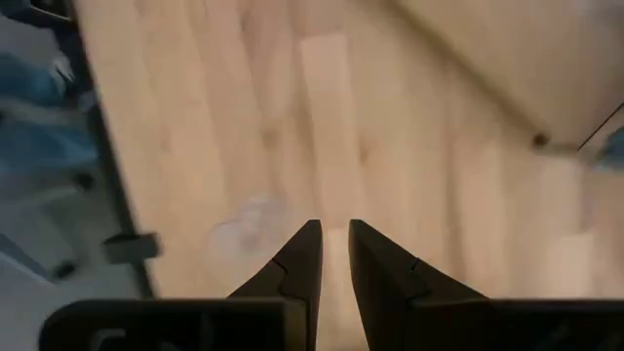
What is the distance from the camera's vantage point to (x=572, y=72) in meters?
0.26

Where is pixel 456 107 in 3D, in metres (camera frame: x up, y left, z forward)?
(0.069, -0.143, 0.308)

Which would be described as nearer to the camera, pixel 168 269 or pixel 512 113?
pixel 512 113

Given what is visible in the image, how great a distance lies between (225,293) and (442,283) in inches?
13.18

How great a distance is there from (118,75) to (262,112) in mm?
144

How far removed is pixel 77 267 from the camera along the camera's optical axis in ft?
4.09

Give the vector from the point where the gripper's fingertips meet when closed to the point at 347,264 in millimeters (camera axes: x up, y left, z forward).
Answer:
(-76, -30, 237)

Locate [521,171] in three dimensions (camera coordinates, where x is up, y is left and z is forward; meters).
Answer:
(0.007, -0.215, 0.320)

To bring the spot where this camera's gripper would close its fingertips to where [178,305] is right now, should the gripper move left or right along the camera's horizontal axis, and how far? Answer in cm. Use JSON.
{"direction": "left", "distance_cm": 2.5}

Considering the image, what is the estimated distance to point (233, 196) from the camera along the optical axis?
331 mm

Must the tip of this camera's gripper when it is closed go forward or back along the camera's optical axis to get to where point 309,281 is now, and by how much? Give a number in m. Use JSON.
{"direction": "back", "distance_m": 0.044}

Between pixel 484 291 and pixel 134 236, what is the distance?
390 millimetres

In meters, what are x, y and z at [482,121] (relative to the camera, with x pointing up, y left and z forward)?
(0.056, -0.169, 0.310)

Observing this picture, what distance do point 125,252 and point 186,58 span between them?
0.21 meters

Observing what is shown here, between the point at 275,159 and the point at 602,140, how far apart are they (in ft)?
0.96

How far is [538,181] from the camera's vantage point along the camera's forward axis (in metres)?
0.32

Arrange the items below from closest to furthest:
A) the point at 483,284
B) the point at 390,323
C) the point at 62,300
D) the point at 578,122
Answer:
the point at 390,323 < the point at 578,122 < the point at 483,284 < the point at 62,300

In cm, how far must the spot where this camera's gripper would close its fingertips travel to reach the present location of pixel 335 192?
22.0

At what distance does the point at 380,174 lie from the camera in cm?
32.4

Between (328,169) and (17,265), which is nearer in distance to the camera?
(328,169)

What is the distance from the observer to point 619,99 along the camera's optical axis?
265mm

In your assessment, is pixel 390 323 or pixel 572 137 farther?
pixel 572 137

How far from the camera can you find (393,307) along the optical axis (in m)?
0.07

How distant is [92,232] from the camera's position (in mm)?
1214

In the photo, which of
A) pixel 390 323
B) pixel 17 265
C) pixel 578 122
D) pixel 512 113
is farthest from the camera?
pixel 17 265

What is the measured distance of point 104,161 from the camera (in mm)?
323

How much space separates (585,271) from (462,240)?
143 mm
